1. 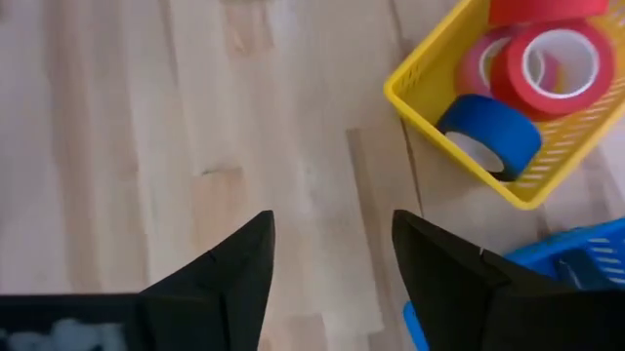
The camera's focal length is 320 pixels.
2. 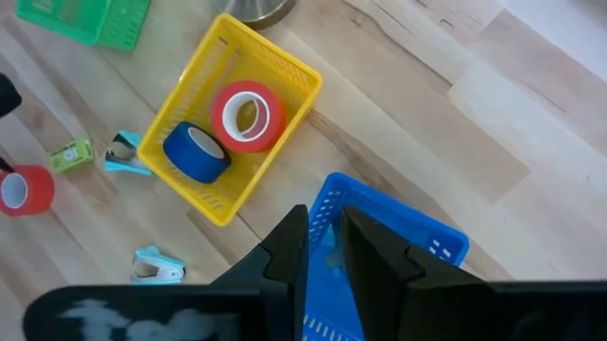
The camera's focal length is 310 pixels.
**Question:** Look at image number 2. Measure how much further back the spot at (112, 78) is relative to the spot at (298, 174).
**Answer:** Close to 5.4 cm.

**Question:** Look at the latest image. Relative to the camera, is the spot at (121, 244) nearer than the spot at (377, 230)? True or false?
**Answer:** false

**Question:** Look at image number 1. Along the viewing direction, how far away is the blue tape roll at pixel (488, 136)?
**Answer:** Depth: 18.3 cm.

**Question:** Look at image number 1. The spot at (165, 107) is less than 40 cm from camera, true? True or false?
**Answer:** true

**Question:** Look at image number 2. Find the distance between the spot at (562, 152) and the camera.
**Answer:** Roughly 25.3 cm.

